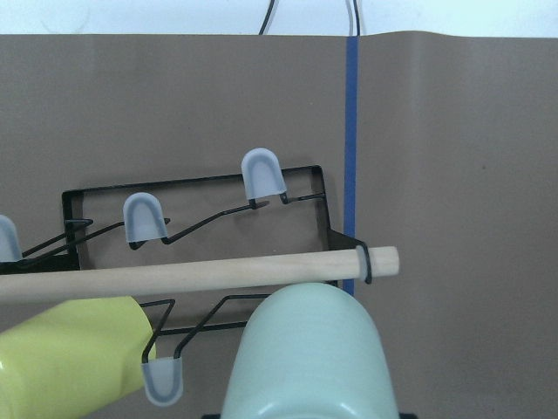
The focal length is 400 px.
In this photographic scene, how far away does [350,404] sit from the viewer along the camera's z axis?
11.3 cm

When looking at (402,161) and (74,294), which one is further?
(402,161)

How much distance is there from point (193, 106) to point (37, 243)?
0.188 meters

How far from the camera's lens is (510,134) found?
362mm

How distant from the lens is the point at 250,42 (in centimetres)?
36.1

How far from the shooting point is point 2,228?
210 mm

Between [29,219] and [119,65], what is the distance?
0.161m

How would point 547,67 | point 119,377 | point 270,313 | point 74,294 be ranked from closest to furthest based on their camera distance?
point 270,313
point 74,294
point 119,377
point 547,67

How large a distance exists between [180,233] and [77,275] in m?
0.171

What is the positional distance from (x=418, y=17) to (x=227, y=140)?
20.8cm

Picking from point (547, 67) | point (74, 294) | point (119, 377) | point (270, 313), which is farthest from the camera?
point (547, 67)

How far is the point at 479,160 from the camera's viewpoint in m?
0.362

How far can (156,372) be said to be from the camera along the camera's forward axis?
20.9 cm

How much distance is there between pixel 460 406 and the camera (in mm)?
367

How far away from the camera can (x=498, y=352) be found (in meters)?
0.365

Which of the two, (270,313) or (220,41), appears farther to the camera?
(220,41)

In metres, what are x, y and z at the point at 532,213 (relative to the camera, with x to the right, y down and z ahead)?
(0.228, 0.002, 0.363)

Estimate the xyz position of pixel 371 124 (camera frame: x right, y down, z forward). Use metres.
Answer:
(0.083, -0.078, 0.362)

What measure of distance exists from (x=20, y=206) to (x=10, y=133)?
0.066 metres

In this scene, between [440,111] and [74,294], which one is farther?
[440,111]

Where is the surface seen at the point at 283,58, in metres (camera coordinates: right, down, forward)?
(0.004, -0.136, 0.361)

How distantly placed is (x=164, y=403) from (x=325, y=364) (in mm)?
123

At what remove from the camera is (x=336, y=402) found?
0.371 feet
